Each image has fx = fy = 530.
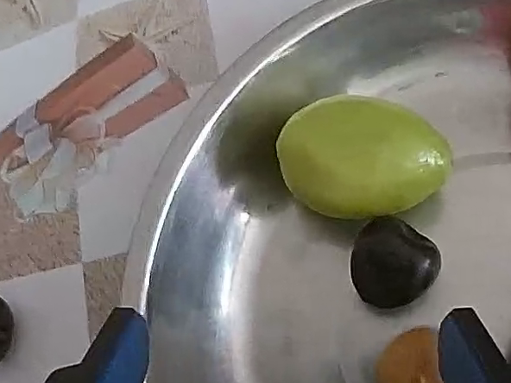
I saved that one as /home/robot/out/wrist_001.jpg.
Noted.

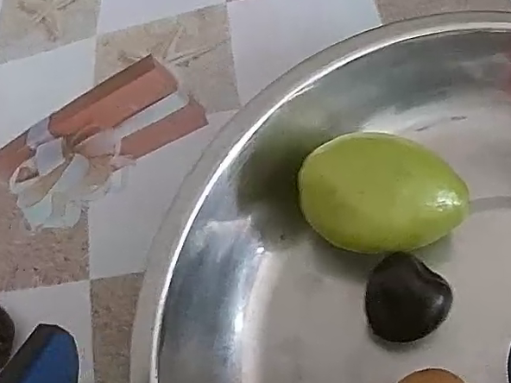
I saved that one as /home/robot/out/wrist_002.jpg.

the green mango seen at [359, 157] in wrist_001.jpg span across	1.5 inches
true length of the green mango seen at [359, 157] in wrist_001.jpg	2.1 inches
